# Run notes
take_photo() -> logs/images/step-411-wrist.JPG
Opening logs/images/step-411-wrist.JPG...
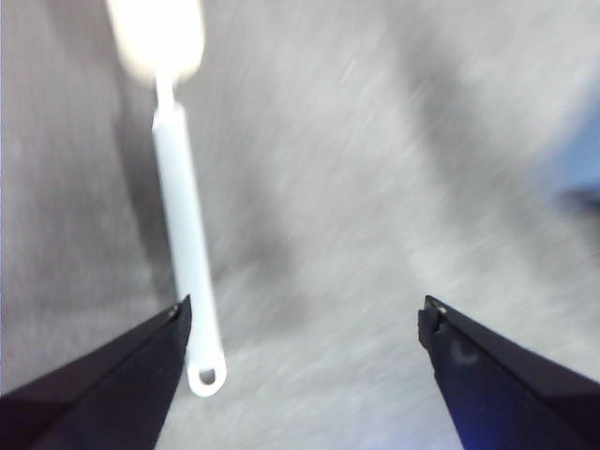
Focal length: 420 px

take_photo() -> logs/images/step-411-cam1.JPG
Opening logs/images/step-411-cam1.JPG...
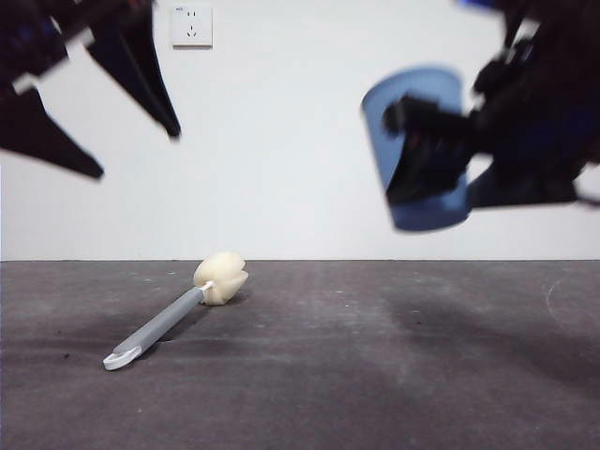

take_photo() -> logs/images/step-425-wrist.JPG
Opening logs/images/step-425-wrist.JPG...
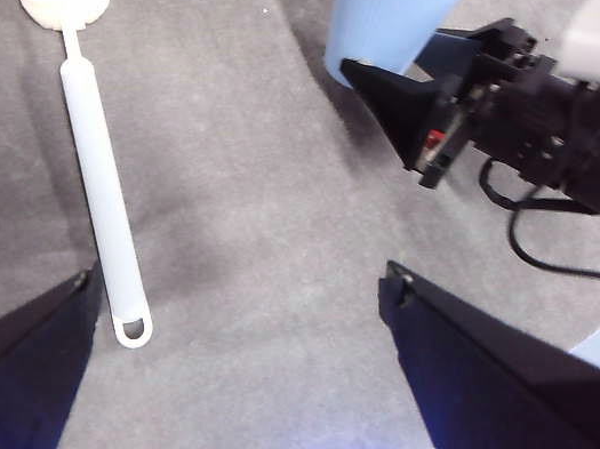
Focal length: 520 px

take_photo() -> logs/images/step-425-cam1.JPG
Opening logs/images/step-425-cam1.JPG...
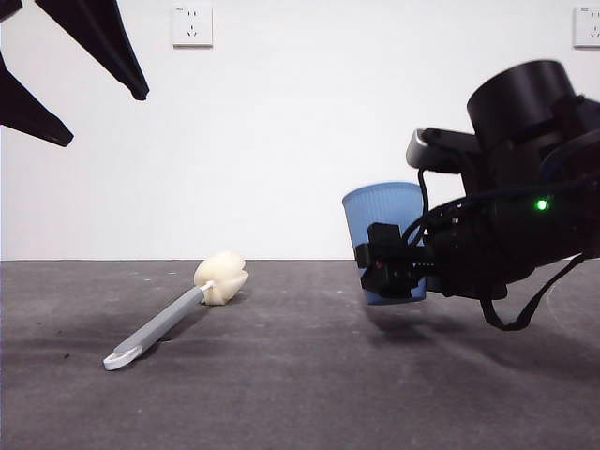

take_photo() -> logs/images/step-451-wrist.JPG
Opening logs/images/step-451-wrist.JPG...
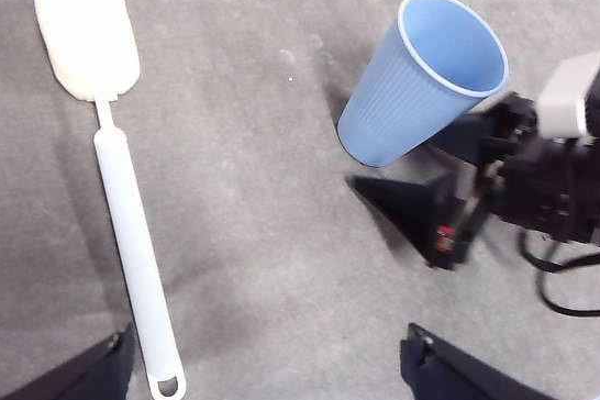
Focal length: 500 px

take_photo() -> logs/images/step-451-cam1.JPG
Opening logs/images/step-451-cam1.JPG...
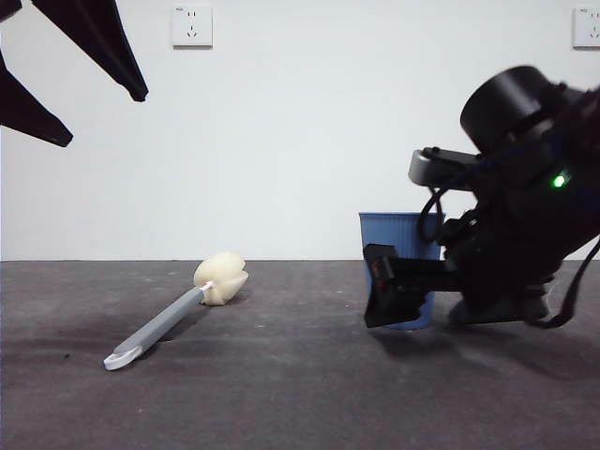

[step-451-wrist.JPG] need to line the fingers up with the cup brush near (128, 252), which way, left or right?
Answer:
left
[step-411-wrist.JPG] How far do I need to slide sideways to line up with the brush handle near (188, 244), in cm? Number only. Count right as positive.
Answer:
-7.0
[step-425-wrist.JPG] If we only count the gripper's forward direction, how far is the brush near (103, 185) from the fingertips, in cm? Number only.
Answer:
15.2
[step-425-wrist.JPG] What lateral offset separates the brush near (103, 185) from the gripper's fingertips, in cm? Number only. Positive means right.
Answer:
-7.7
